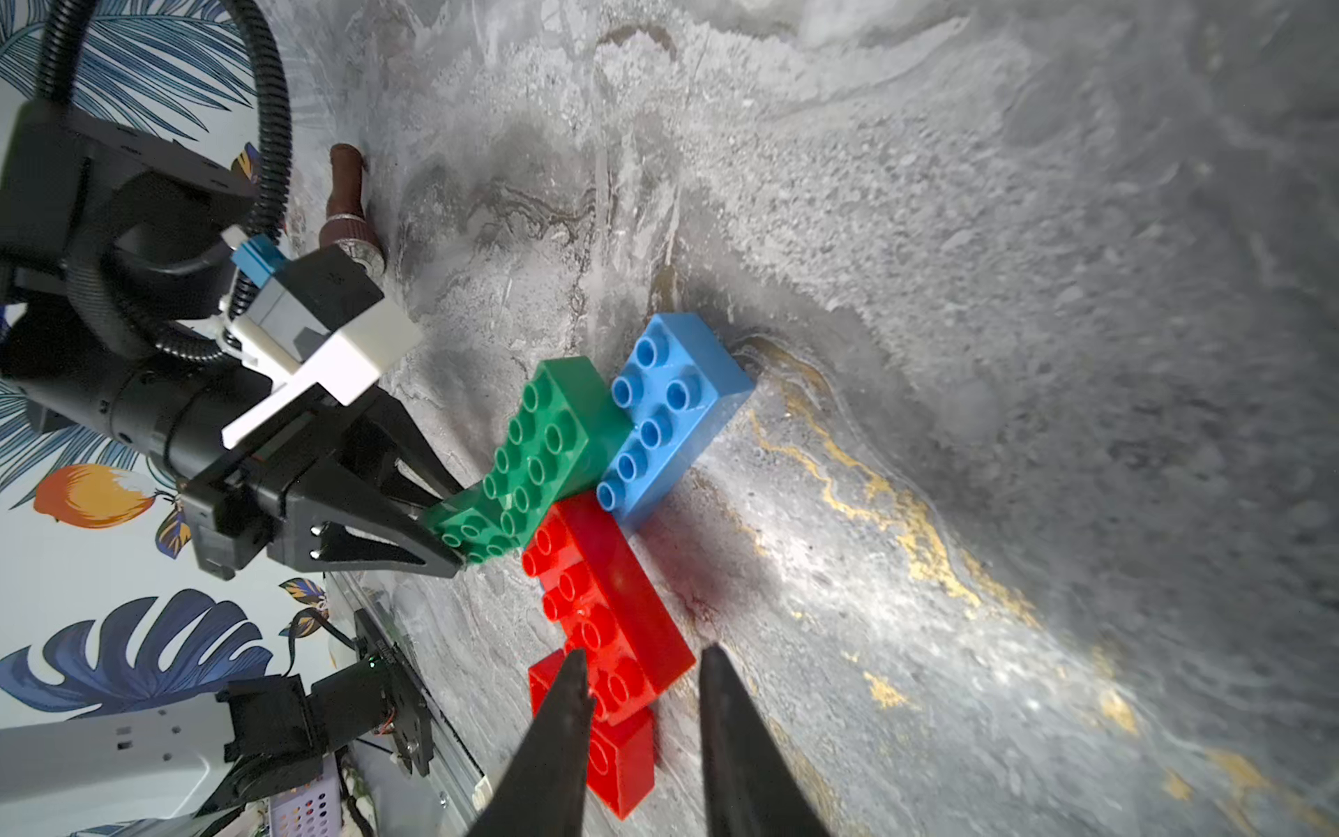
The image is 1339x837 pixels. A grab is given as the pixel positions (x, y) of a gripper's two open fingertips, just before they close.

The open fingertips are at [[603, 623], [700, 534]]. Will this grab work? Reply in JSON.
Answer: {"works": true}

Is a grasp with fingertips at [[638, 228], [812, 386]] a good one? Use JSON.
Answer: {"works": false, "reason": "slips"}

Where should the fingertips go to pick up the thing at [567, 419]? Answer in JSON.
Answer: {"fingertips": [[584, 318], [721, 490]]}

